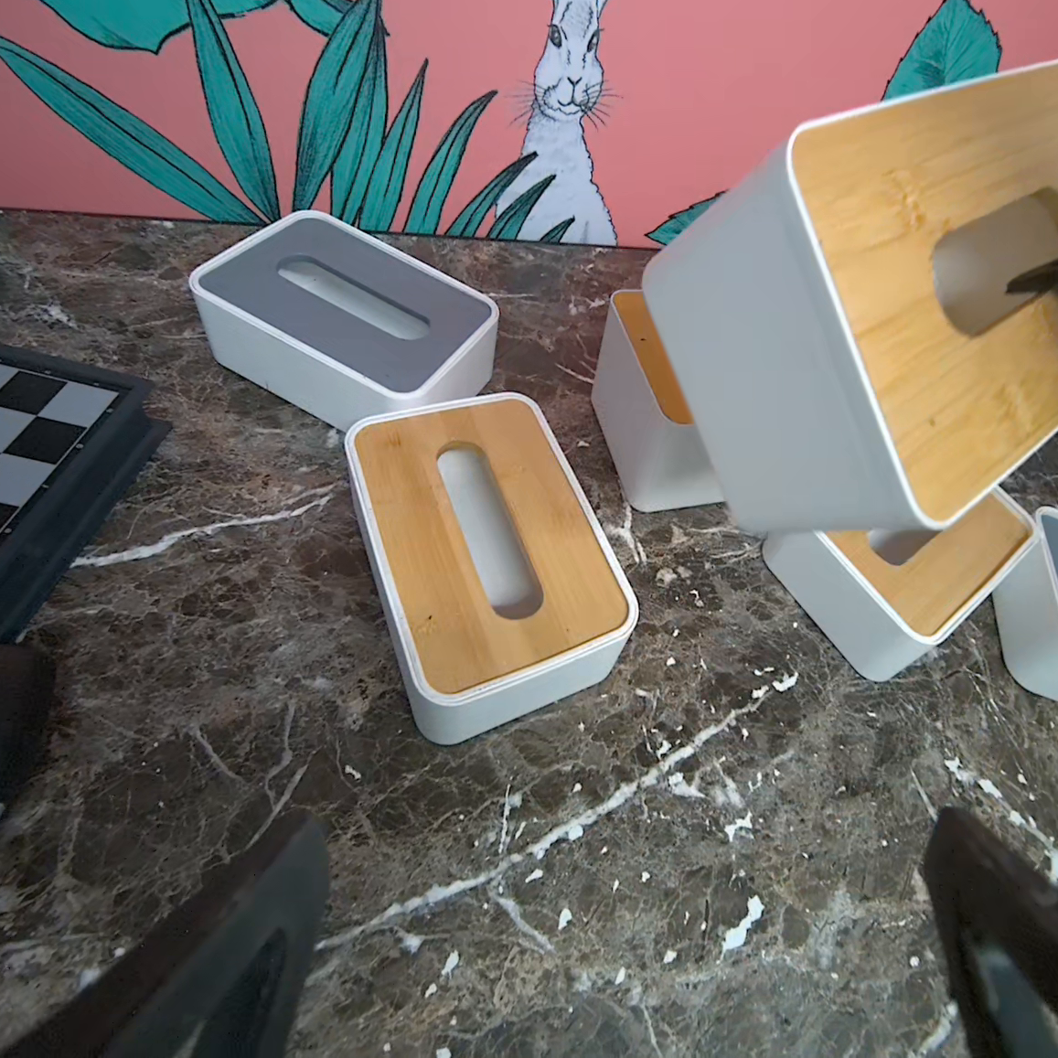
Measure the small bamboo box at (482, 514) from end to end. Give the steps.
Actual size ≈ 18.5 cm
Opposite edges: (450, 403), (539, 707)
Size in the image = √((539 − 450)² + (707 − 403)²) = 317 px
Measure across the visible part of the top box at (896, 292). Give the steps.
Actual size ≈ 12.7 cm
Opposite edges: (839, 114), (967, 509)
Size in the image = √((967 − 839)² + (509 − 114)²) = 415 px
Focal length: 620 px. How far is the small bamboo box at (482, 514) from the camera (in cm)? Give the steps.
Depth = focal length × actual size ÷ size in the image = 620 × 18.5 ÷ 317 = 36.2 cm
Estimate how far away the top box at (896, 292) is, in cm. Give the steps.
Depth = focal length × actual size ÷ size in the image = 620 × 12.7 ÷ 415 = 19.0 cm
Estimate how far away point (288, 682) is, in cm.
33.5
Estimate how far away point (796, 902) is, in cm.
33.0
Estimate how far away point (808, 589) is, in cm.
42.8
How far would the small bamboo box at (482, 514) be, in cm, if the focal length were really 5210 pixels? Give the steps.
Depth = focal length × actual size ÷ size in the image = 5210 × 18.5 ÷ 317 = 304.1 cm
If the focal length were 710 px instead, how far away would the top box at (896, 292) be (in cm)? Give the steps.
Depth = focal length × actual size ÷ size in the image = 710 × 12.7 ÷ 415 = 21.7 cm
